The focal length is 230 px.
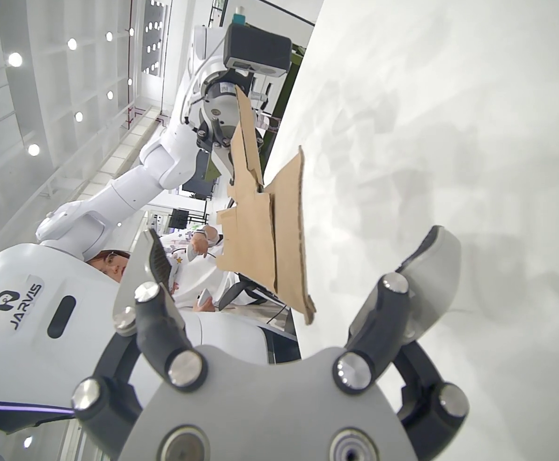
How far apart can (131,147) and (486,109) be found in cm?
676.1

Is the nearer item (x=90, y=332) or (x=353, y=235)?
(x=353, y=235)

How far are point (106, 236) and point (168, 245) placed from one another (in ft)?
1.74

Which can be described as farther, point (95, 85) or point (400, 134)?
point (95, 85)

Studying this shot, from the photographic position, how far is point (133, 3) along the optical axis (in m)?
3.78

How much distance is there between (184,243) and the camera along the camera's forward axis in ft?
3.53

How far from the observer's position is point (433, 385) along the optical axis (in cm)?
6.9

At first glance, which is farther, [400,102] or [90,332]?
[90,332]

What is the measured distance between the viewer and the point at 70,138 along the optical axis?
13.096 feet

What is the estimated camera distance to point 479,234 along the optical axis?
166 mm

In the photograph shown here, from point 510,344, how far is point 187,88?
438mm

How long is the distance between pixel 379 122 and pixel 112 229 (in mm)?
639

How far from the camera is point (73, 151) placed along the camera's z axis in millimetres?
4195

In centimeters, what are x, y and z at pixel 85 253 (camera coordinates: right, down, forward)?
(-46.2, 5.5, 51.4)

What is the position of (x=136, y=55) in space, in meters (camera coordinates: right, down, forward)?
(-3.261, -3.942, 4.490)

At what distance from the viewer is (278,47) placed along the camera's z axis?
204 mm

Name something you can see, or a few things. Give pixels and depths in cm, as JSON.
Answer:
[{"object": "white gridded structure", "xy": [43, 113], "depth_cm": 326.5}]

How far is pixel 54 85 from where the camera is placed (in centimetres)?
325.3
